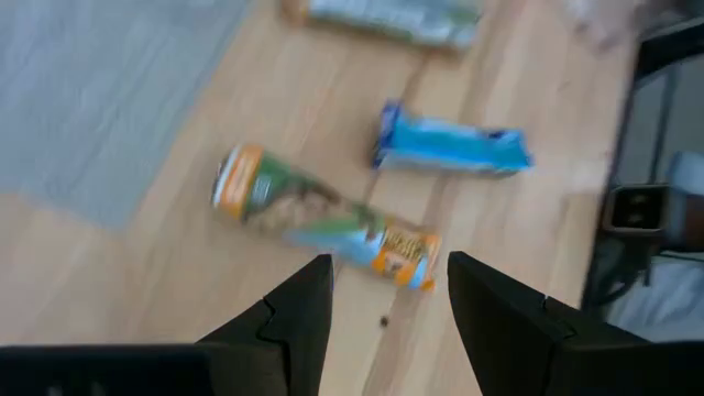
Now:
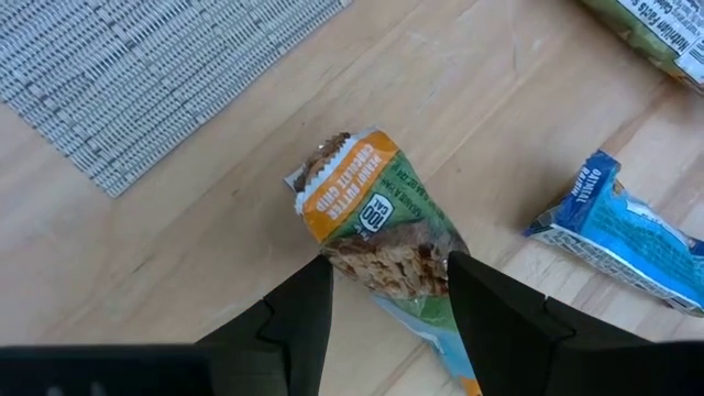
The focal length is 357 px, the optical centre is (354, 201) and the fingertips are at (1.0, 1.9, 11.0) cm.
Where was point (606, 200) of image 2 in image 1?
[407, 127]
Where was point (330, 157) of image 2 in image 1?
[224, 169]
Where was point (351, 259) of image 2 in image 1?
[259, 217]
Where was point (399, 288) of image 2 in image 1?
[294, 220]
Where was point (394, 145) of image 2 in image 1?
[260, 149]
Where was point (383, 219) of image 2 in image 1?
[267, 189]
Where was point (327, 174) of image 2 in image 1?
[225, 179]
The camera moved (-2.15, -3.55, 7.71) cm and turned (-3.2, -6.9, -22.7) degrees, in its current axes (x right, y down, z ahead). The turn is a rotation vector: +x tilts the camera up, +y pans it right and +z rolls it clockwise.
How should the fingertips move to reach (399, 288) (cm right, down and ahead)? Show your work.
Same point in image 1: (294, 220)
Lens distortion: small
Corrected for the turn = (294, 220) rotated by (3.2, 6.9, 22.7) degrees = (338, 184)
Disparity in y = 184 − 288 = -104 px
Pixels from centre = 184 − 201 = -17 px
Depth = (focal length × move down − pixels from centre × move ahead) ÷ disparity = (357 × (-3.55) − (-17) × 7.71) ÷ (-104) = (-1267.35 − (-131.07)) ÷ (-104) = -1136.28 ÷ (-104) = 10.9 cm
Right of the camera = (x − centre x) × depth ÷ focal length = (399 − 354) × 10.9 ÷ 357 = 1.4 cm
Down from the camera = (y − centre y) × depth ÷ focal length = (288 − 201) × 10.9 ÷ 357 = 2.7 cm
From the fingertips = (right, down, depth) − fingertips = (1.4, 2.7, 10.9) − (1.0, 1.9, 11.0) = (0.4, 0.8, -0.1) cm
Would the fingertips close on that exact spot? yes
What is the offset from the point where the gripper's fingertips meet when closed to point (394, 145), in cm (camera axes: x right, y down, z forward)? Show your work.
Same point in image 1: (260, 149)
Lens distortion: small
Corrected for the turn = (260, 149) rotated by (3.2, 6.9, 22.7) degrees = (334, 106)
Disparity in x = 334 − 394 = -60 px
Pixels from centre = 334 − 354 = -20 px
Depth = (focal length × move right − pixels from centre × move ahead) ÷ disparity = (357 × (-2.15) − (-20) × 7.71) ÷ (-60) = (-767.55 − (-154.2)) ÷ (-60) = -613.35 ÷ (-60) = 10.2 cm
Right of the camera = (x − centre x) × depth ÷ focal length = (394 − 354) × 10.2 ÷ 357 = 1.1 cm
Down from the camera = (y − centre y) × depth ÷ focal length = (145 − 201) × 10.2 ÷ 357 = -1.6 cm
From the fingertips = (right, down, depth) − fingertips = (1.1, -1.6, 10.2) − (1.0, 1.9, 11.0) = (0.1, -3.5, -0.8) cm
Would the fingertips close on that exact spot? no
